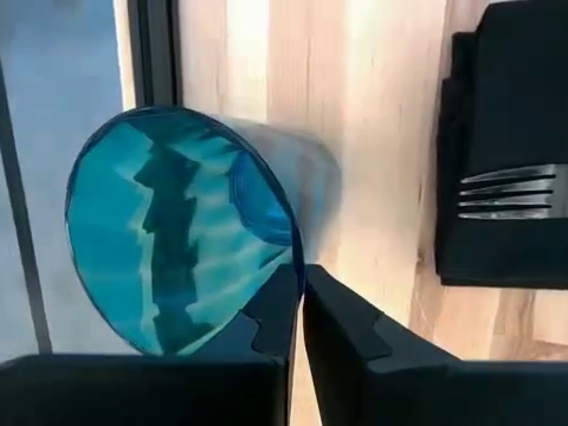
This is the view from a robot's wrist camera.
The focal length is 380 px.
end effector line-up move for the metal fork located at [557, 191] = Right: 125 millimetres / up: 7 millimetres
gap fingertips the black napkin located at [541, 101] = 144 millimetres
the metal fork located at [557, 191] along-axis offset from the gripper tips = 73 millimetres
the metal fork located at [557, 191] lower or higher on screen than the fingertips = Higher
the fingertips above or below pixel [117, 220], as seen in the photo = Below
